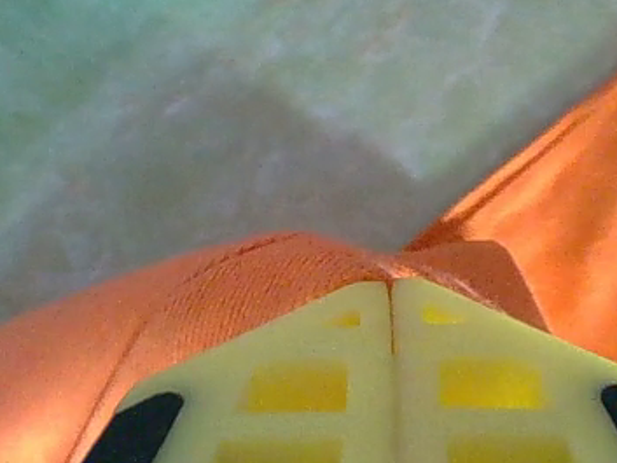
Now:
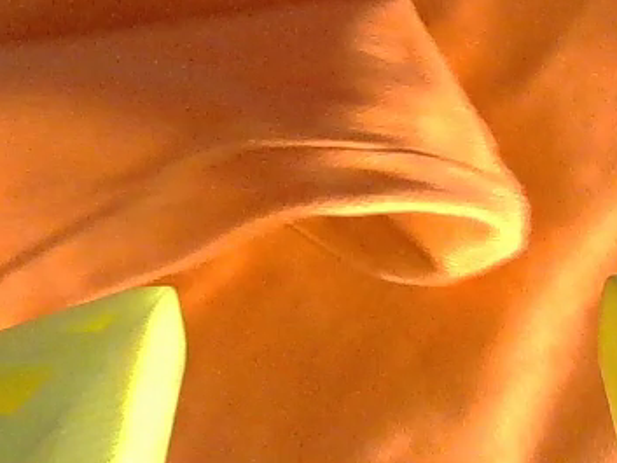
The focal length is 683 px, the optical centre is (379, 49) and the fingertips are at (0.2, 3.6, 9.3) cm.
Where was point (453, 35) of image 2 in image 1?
[608, 250]
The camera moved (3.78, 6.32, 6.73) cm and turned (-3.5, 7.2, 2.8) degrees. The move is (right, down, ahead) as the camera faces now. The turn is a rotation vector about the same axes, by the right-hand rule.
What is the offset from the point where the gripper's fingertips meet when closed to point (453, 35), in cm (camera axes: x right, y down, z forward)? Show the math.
In image 1: (608, 250)
Lens distortion: small
Corrected for the turn = (608, 250) rotated by (3.5, -7.2, -2.8) degrees = (521, 191)
Shift in y = 191 - 35 = 156 px
Pixels from centre = 191 - 49 = 142 px
Depth = (focal length * move down - pixels from centre * move ahead) / shift = (683 * 6.32 - 142 * 6.73) / 156 = (4316.56 - 955.66) / 156 = 3360.9 / 156 = 21.5 cm
Right of the camera = (x - centre x) * depth / focal length = (453 - 379) * 21.5 / 683 = 2.3 cm
Down from the camera = (y - centre y) * depth / focal length = (35 - 49) * 21.5 / 683 = -0.4 cm
From the fingertips = (right, down, depth) - fingertips = (2.3, -0.4, 21.5) - (0.2, 3.6, 9.3) = (2.1, -4.0, 12.2) cm
Is that point where the fingertips would close? no
